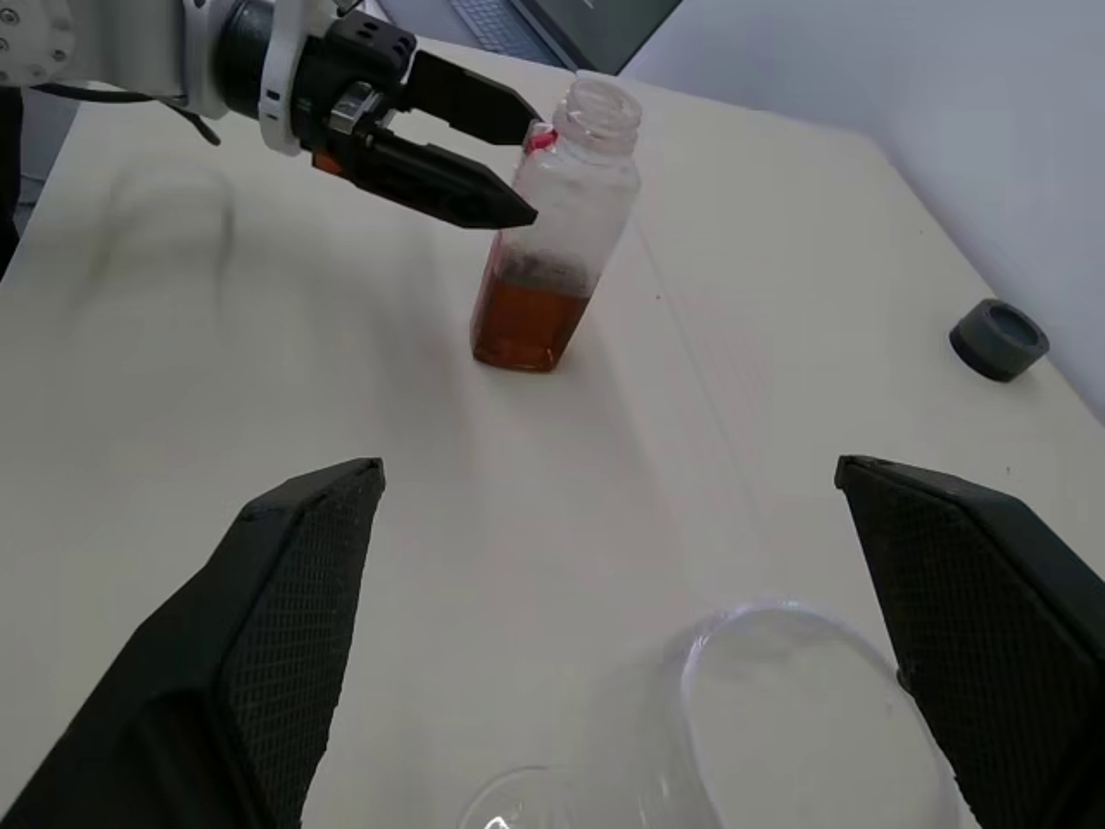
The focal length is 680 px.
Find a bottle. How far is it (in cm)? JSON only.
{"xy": [577, 171], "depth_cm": 31.0}
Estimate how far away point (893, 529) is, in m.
0.088
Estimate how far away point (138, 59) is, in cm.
27.9
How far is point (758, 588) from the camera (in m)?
0.361
